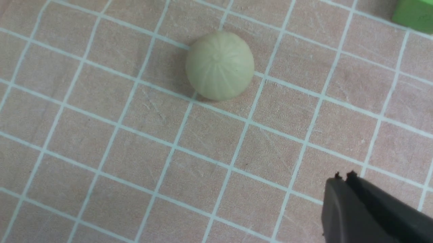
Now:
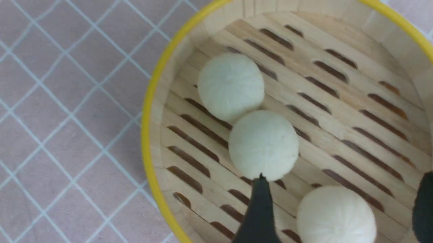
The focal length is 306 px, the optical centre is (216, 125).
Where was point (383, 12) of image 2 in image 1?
out of view
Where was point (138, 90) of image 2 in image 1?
out of view
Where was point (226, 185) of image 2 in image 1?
out of view
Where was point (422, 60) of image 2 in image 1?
out of view
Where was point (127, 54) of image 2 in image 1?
out of view
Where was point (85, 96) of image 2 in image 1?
out of view
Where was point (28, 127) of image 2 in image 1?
out of view
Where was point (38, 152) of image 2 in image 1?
out of view
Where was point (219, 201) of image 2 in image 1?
out of view
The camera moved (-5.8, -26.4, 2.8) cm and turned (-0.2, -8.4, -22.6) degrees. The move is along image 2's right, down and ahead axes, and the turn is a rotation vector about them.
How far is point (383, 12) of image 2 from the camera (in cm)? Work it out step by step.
Same point in image 1: out of view, so can't triangulate
Depth ≈ 22.4 cm
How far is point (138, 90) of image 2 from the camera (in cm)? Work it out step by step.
Same point in image 1: out of view, so can't triangulate
Depth ≈ 28.9 cm
